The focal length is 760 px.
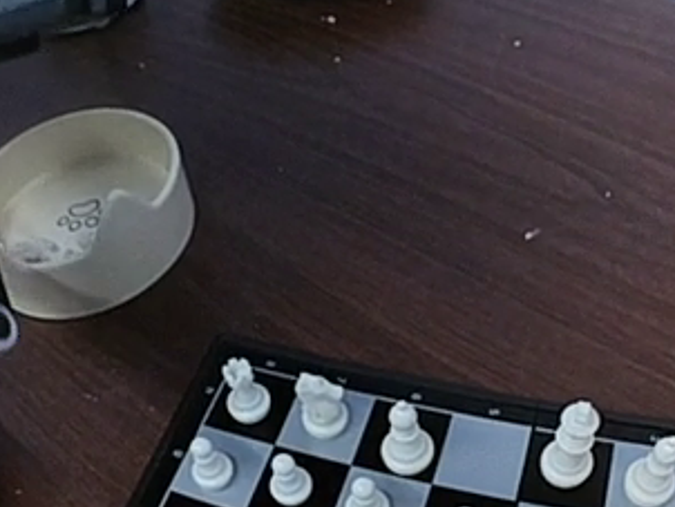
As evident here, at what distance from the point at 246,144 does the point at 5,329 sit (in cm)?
24.3

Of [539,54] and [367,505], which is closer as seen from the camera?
[367,505]

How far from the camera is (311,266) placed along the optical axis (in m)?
0.376

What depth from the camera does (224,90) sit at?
49.1 cm

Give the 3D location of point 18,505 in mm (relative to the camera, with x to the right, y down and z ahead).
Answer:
(-137, 111, 298)

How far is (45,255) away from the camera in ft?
1.235

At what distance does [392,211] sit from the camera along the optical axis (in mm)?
396

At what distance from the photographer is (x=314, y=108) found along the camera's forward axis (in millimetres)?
465

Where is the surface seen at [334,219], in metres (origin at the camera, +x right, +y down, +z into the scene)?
(-0.002, -0.018, 0.396)

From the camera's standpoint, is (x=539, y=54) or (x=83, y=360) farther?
(x=539, y=54)

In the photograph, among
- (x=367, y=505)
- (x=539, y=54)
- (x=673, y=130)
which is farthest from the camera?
(x=539, y=54)

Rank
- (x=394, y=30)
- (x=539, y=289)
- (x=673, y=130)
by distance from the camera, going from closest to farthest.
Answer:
(x=539, y=289), (x=673, y=130), (x=394, y=30)

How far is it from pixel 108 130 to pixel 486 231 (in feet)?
0.735

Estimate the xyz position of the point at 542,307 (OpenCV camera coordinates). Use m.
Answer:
(0.094, 0.025, 0.341)

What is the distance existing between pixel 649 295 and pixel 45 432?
0.938ft

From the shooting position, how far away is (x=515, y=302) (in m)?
0.346

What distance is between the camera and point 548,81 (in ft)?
1.505

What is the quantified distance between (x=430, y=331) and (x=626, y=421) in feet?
0.325

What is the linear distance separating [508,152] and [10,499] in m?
0.312

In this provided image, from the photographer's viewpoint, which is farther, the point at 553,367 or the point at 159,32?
the point at 159,32

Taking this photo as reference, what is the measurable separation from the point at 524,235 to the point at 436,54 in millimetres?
174

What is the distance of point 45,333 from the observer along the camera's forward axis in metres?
0.364

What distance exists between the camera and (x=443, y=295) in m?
0.353
